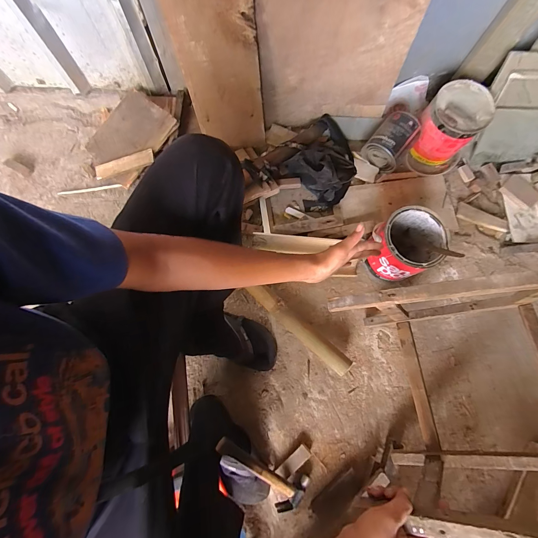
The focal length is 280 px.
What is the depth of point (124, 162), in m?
0.857
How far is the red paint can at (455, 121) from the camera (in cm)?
80.1
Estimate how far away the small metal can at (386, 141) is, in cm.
81.7
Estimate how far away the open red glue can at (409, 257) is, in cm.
72.6
